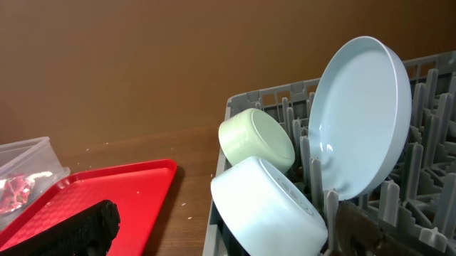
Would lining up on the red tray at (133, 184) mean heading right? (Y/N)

N

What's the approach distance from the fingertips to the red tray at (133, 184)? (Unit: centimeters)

About 30.2 cm

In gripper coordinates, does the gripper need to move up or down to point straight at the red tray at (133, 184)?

Down

